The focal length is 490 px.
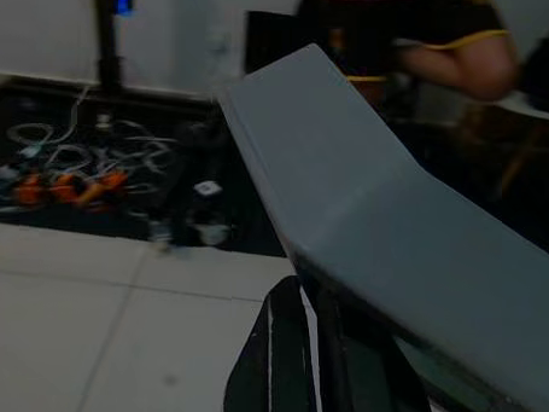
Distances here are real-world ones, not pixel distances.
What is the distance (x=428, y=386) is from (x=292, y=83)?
0.066m

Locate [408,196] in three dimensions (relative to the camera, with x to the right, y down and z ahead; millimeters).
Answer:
(23, -2, 85)

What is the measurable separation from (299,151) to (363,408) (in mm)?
48

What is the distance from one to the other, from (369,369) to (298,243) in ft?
0.072

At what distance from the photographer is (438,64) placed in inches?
42.03

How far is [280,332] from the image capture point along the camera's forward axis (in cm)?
7.8

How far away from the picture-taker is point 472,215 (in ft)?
0.278

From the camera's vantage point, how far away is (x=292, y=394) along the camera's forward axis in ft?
0.227

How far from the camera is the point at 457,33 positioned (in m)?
1.023

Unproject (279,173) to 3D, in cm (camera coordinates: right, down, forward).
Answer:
(0.1, -0.6, 9.0)

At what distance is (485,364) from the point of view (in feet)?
0.229

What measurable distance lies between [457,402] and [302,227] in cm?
3.9

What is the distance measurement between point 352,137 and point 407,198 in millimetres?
18

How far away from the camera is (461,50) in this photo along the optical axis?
1018 mm

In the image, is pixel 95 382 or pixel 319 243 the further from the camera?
pixel 95 382

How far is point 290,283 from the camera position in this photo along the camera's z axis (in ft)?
0.287

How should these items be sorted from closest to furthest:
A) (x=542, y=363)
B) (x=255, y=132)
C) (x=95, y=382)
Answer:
1. (x=542, y=363)
2. (x=255, y=132)
3. (x=95, y=382)

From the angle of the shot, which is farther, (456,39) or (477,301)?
(456,39)

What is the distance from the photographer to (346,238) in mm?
80

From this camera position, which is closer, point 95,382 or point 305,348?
point 305,348

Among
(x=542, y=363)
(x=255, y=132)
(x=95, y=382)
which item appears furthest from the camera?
(x=95, y=382)

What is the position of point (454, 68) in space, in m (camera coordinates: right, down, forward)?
(0.378, -0.289, 1.038)

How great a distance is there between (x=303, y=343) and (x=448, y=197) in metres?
0.036
